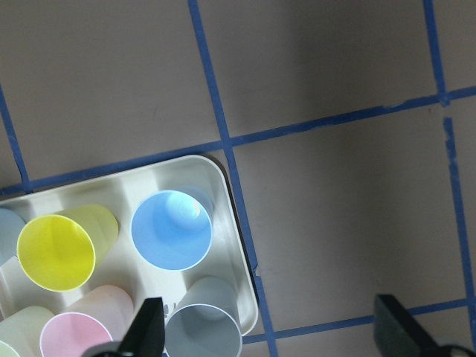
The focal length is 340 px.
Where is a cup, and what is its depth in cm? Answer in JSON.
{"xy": [62, 245], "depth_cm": 36.8}
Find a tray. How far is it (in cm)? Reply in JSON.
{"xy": [120, 191], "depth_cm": 39.4}
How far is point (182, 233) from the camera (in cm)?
39.2
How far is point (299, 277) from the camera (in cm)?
40.5
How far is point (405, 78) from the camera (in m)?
0.37
